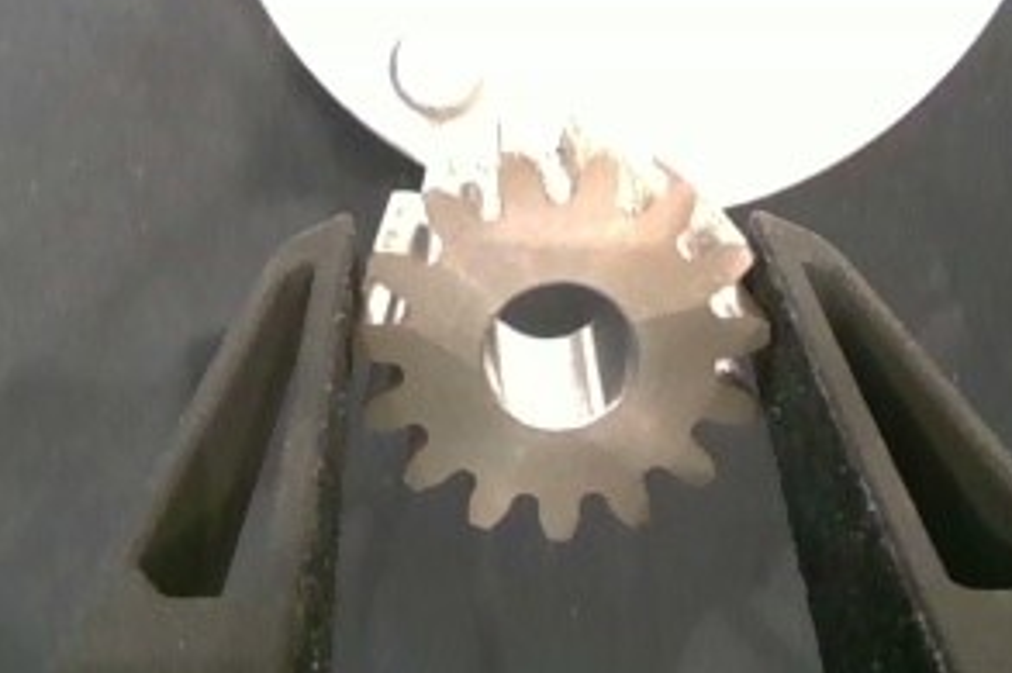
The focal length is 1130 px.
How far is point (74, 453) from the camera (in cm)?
20.9
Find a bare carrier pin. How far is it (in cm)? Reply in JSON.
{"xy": [433, 74], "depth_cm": 18.2}
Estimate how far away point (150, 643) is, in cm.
7.2
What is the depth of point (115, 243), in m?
0.201
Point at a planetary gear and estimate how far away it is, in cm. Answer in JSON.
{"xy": [561, 360], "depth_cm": 12.3}
